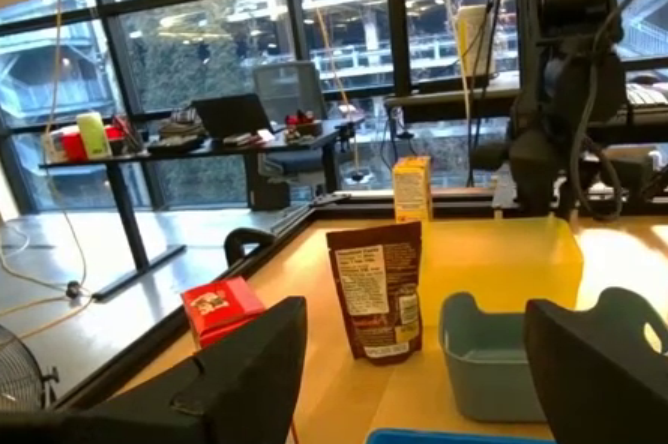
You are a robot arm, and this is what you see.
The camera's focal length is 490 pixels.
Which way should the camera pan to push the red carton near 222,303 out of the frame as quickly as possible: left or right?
Right.
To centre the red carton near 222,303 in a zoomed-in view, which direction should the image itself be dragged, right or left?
Right.
